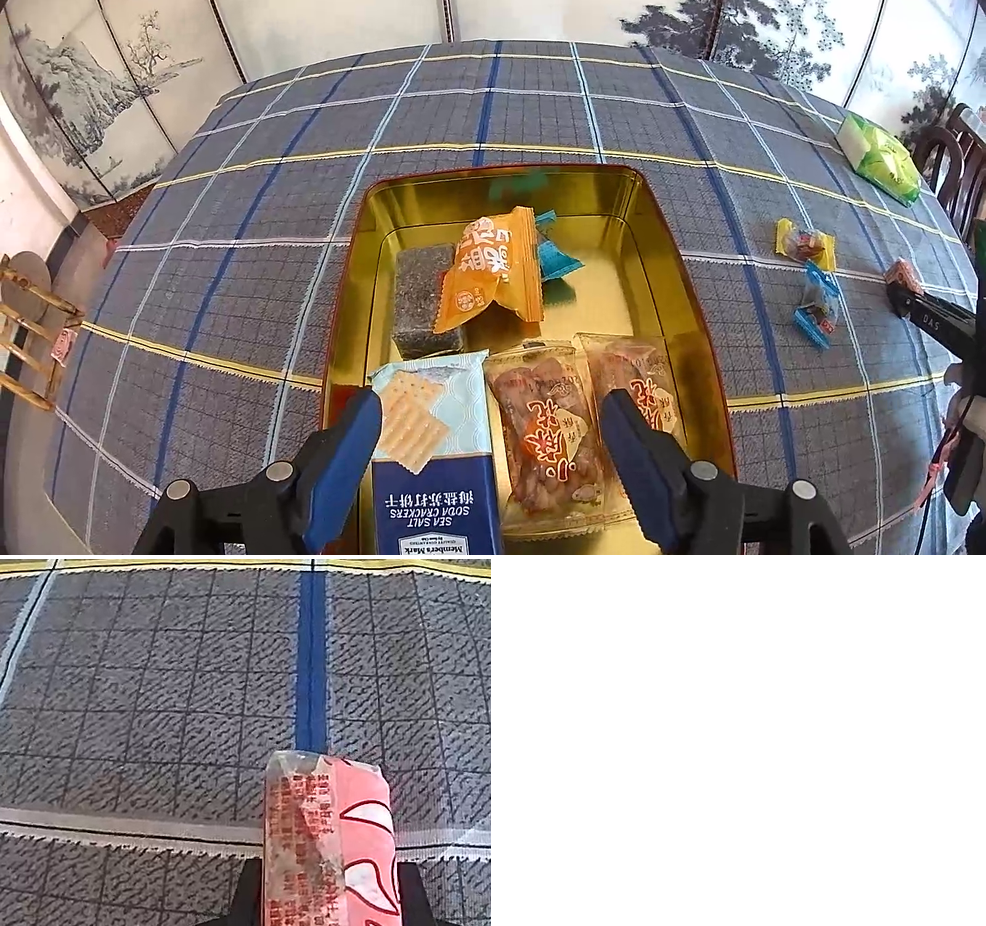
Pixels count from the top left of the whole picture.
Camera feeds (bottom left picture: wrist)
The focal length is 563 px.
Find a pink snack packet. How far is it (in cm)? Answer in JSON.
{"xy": [330, 872], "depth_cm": 9.9}
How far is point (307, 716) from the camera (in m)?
0.159
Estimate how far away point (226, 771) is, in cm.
14.7
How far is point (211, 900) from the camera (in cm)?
12.7
